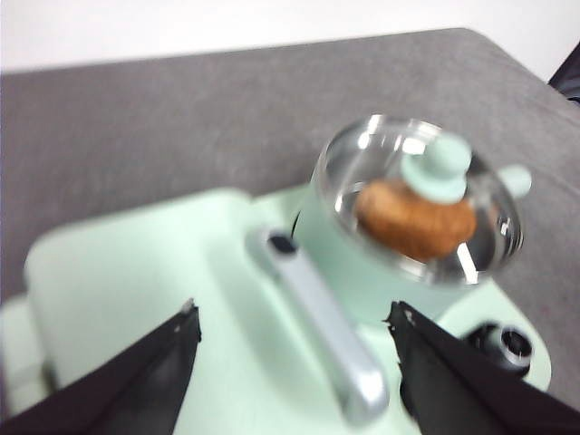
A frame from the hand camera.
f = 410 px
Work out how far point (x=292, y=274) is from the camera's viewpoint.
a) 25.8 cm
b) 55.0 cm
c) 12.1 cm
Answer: a) 25.8 cm
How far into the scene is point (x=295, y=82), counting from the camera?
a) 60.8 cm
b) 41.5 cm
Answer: a) 60.8 cm
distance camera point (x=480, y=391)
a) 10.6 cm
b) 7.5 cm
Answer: b) 7.5 cm
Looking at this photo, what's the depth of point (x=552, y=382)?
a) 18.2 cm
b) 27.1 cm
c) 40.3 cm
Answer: c) 40.3 cm
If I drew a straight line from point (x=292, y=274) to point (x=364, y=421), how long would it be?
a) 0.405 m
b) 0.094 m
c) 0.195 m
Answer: b) 0.094 m
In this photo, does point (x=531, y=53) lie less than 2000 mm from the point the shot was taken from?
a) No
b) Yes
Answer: b) Yes
